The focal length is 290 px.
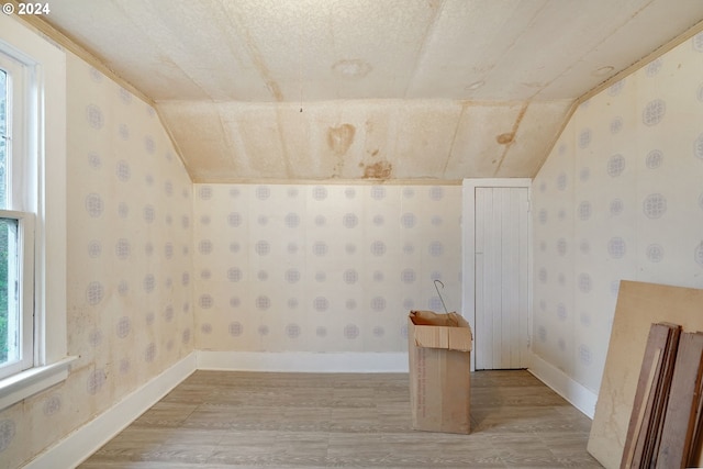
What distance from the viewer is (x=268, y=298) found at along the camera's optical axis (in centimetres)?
263

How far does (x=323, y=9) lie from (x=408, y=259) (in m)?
1.91

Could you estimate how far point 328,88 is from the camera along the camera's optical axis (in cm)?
194

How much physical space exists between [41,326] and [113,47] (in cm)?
143

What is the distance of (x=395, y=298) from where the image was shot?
2.63 meters

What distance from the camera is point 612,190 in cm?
179

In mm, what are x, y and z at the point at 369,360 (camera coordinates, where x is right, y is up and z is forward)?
(160, -1118, 2592)

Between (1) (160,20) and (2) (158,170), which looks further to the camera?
(2) (158,170)

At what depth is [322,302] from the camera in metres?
2.63

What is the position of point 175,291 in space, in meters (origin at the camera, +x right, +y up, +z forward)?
(-1.42, -0.46, 2.37)

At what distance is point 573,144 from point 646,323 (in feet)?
4.18

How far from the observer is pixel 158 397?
6.88ft

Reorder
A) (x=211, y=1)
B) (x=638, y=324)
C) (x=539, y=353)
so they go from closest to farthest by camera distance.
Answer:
(x=211, y=1) → (x=638, y=324) → (x=539, y=353)

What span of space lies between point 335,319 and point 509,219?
178 cm

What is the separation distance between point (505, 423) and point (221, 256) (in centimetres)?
248

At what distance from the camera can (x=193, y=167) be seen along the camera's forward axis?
252cm

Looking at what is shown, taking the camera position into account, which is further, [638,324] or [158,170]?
[158,170]

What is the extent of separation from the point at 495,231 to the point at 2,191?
3.09 meters

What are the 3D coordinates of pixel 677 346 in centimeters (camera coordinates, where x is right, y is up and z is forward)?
(144, -50, 130)

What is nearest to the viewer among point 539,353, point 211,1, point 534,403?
point 211,1

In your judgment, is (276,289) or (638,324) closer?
(638,324)

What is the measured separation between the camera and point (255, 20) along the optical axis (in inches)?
53.1

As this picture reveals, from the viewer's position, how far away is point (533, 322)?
256cm
